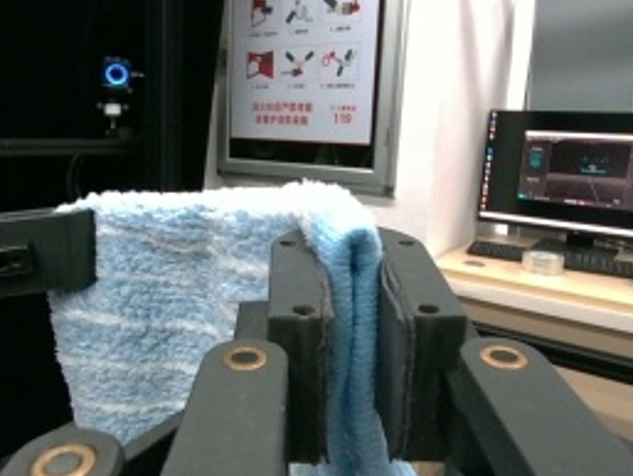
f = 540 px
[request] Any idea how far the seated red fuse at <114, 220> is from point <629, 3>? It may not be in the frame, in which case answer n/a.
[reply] n/a
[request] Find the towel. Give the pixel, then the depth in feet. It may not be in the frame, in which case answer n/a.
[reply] <183, 302>, 0.5 feet
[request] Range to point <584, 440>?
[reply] 0.2 feet, roughly.
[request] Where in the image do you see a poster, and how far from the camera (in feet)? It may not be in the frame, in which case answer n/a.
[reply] <306, 43>, 4.9 feet
